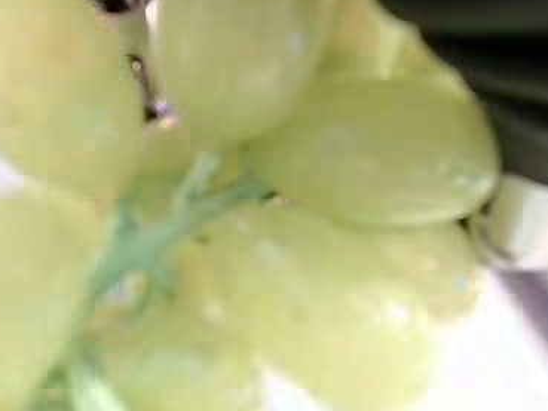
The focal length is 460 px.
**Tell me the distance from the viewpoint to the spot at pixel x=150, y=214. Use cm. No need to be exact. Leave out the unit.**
8

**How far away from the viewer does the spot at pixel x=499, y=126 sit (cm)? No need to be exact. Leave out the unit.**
7

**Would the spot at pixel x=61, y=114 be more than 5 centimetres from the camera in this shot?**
Yep

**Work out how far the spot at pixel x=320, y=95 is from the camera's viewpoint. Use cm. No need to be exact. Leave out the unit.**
7

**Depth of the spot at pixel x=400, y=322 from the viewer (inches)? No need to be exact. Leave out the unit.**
3

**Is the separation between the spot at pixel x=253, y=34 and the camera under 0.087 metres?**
Yep

